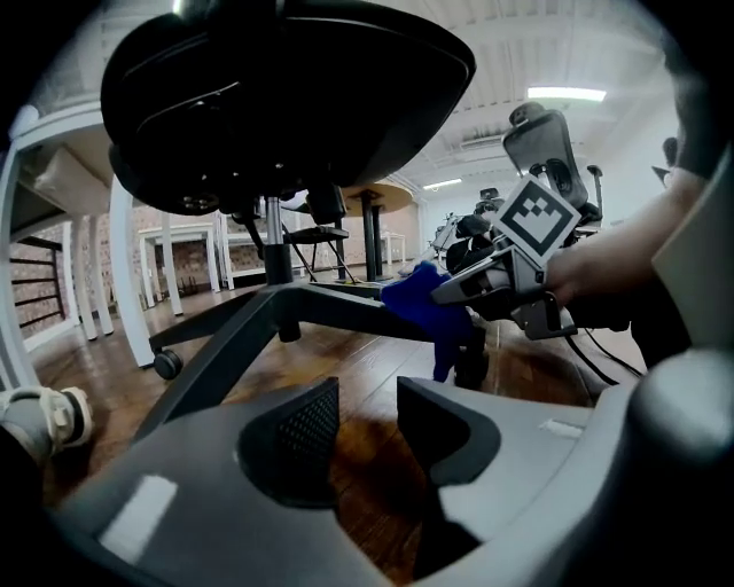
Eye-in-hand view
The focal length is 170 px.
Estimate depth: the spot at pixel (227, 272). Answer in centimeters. 157.6
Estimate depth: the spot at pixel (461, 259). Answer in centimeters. 139.4
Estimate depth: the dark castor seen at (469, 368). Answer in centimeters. 21.7
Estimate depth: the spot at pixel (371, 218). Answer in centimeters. 139.0
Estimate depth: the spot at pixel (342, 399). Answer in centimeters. 23.6
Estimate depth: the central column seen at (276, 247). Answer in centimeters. 26.3
